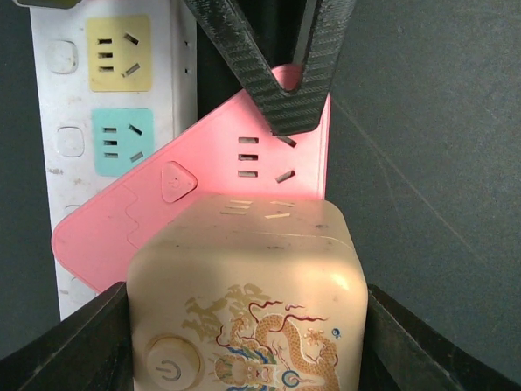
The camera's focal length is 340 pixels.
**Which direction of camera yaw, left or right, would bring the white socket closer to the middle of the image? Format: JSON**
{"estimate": "left"}

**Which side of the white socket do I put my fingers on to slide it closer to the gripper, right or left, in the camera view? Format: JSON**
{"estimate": "left"}

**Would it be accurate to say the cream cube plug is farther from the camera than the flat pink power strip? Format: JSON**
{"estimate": "no"}

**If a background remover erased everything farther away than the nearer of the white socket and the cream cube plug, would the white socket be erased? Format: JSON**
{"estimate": "yes"}

